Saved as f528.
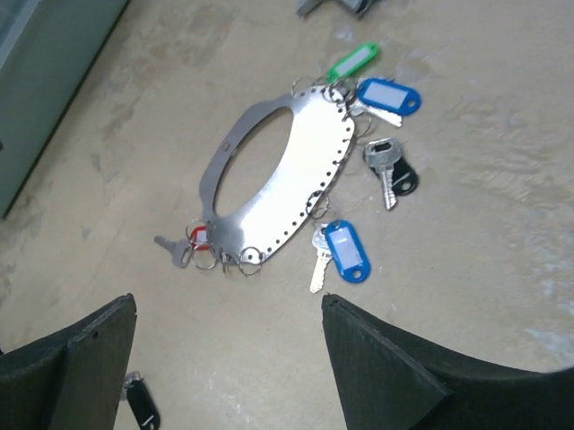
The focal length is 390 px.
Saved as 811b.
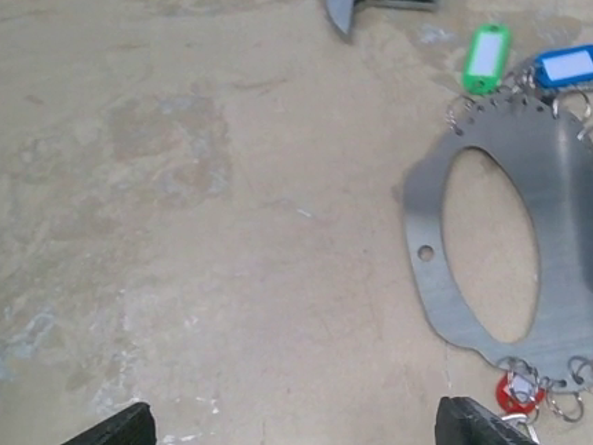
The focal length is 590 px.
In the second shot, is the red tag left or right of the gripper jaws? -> right
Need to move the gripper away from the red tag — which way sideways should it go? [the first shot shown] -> right
